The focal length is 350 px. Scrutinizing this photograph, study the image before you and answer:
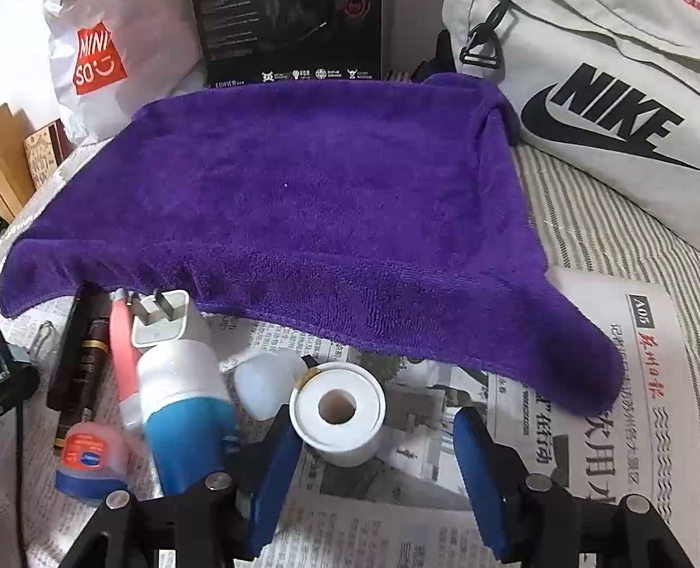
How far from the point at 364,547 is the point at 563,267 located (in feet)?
0.549

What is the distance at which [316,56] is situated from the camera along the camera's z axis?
32.2cm

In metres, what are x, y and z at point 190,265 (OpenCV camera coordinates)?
(-0.069, -0.010, 0.142)

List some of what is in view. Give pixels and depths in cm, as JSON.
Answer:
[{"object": "blue-and-white bottle", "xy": [188, 410], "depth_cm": 9.9}, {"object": "Nike bag", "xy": [628, 106], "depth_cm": 16.0}, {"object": "white charger plug", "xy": [165, 318], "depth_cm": 13.1}, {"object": "pink tube", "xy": [122, 336], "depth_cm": 14.7}, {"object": "white tape roll", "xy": [339, 413], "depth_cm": 11.0}, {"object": "small blue-and-orange jar", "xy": [87, 449], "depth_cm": 10.3}]

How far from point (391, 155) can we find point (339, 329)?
146 millimetres

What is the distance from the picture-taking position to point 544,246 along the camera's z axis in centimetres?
17.9

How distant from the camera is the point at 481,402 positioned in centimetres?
12.7

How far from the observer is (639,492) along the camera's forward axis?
0.287 ft

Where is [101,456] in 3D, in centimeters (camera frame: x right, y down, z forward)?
(-10.4, 6.5, 10.4)

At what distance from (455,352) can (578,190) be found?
0.182 metres

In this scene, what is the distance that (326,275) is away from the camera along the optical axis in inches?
5.09

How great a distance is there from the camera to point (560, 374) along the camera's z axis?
0.114m

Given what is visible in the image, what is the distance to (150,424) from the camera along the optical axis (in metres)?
0.099

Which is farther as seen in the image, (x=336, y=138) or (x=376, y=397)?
(x=336, y=138)

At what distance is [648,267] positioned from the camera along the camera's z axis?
16.8 cm

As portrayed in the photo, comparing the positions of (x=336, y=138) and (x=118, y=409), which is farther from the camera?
(x=336, y=138)

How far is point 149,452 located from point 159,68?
15.59 inches

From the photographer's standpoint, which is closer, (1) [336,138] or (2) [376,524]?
(2) [376,524]
